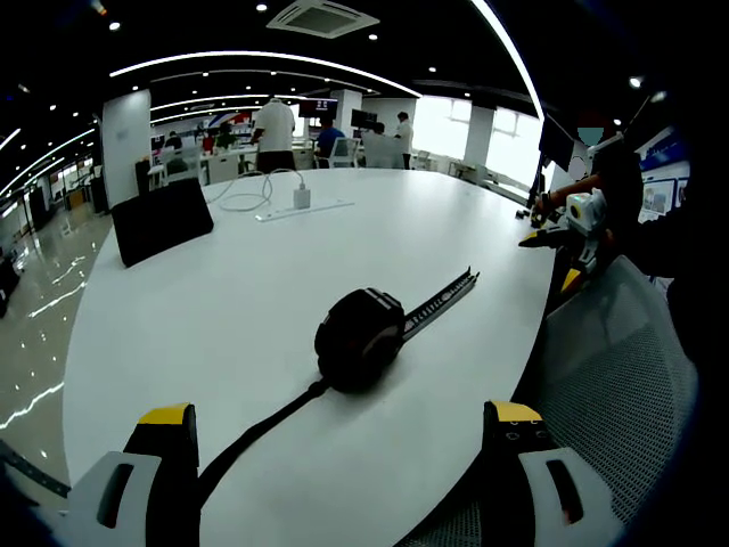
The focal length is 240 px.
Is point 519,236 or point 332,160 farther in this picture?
point 332,160

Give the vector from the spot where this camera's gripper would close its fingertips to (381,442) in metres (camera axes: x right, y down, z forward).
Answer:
(0.023, 0.077, 0.065)

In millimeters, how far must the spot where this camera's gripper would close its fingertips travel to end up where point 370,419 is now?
105

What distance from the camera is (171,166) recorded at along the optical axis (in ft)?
6.689

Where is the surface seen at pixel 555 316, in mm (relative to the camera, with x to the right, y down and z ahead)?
(367, 50, 317)

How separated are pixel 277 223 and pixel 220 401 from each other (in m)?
0.430

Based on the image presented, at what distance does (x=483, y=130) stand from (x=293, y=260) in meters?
5.999

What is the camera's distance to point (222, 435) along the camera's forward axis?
0.165 m

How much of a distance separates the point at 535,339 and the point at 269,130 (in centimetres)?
332.9

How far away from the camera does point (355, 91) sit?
4.918 meters

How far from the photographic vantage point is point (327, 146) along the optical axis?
3.025m

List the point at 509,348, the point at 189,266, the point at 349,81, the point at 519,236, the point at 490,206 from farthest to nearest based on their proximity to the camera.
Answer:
the point at 349,81 → the point at 490,206 → the point at 519,236 → the point at 189,266 → the point at 509,348

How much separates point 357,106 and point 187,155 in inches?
196.99

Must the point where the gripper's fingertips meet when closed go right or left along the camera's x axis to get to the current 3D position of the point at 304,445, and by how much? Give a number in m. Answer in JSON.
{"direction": "left", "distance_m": 0.043}

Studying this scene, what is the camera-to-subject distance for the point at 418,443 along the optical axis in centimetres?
18.0

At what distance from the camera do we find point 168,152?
1.931m

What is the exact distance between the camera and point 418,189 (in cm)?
102.7

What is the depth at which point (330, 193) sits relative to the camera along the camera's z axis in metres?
0.794

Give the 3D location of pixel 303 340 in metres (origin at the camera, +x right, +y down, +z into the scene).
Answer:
(-0.054, 0.059, 0.270)

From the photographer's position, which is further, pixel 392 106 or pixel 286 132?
pixel 392 106

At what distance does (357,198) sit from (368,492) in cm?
76.6

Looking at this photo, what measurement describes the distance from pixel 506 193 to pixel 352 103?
15.979 ft

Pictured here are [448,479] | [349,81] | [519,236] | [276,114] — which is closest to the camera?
[448,479]

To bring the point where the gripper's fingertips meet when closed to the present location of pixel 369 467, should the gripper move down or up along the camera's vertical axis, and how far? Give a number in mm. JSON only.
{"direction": "down", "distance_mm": 91}

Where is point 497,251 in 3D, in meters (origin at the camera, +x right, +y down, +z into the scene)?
(0.387, -0.097, 0.550)

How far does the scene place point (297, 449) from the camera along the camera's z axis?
169 millimetres

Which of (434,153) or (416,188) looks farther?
(434,153)
